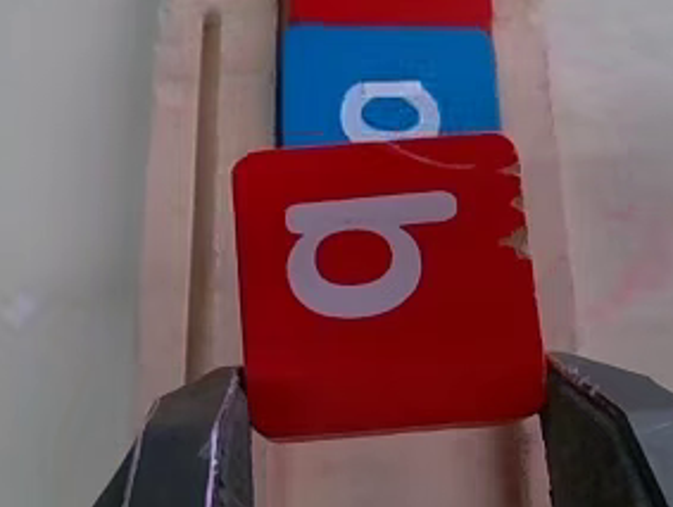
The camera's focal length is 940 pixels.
Prompt: what is distance of the spot at pixel 310,467 to the camera
Response: Close to 12 cm.

Prompt: What's the range from the camera to the spot at pixel 545,148?
Response: I'd say 15 cm.

Prompt: For the spot at pixel 636,460 and the spot at pixel 32,332, which is farther from the camera?
Response: The more distant is the spot at pixel 32,332.

Prompt: How far does the camera sit from the spot at pixel 353,77?
Response: I'd estimate 14 cm.

Prompt: Give me the depth of the spot at pixel 346,70.
Response: Close to 14 cm.

Prompt: What is the Euclidean distance between the spot at pixel 545,148 and the spot at pixel 310,467?
Response: Best guess: 6 cm.

Prompt: Calculate the distance from the spot at pixel 655,324 to the spot at pixel 353,77.
Response: It's about 6 cm.

Prompt: Straight-line distance, the spot at pixel 346,70 to the spot at pixel 636,460?
Response: 9 cm or so.

